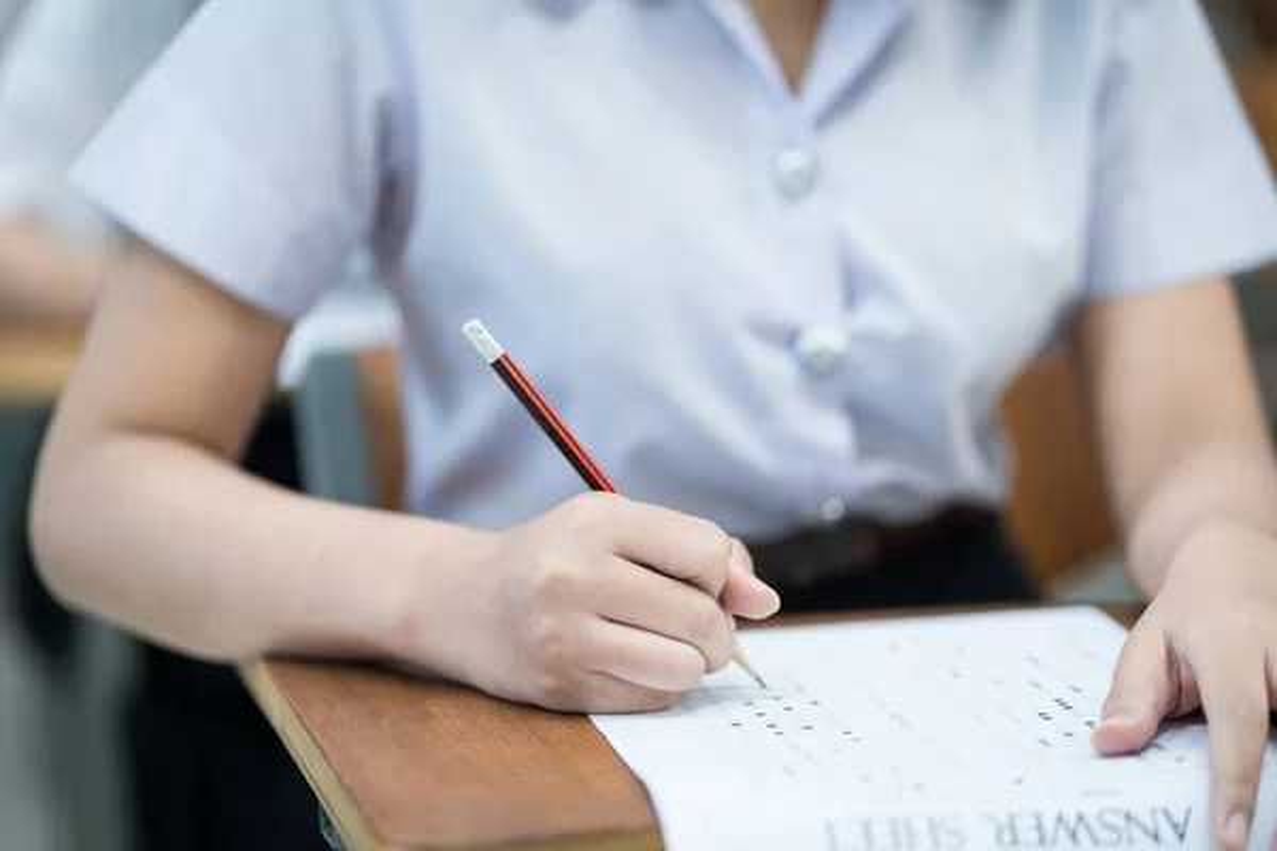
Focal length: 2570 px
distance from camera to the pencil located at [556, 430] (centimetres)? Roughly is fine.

I'd estimate 91cm.

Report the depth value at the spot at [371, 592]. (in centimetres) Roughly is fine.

Somewhere near 92cm.

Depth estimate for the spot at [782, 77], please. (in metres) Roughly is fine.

Looks like 1.09m.

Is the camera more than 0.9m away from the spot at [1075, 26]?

Yep

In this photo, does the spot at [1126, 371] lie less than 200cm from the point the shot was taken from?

Yep

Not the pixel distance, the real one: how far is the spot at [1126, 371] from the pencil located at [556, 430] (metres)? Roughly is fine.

Just about 0.35m.

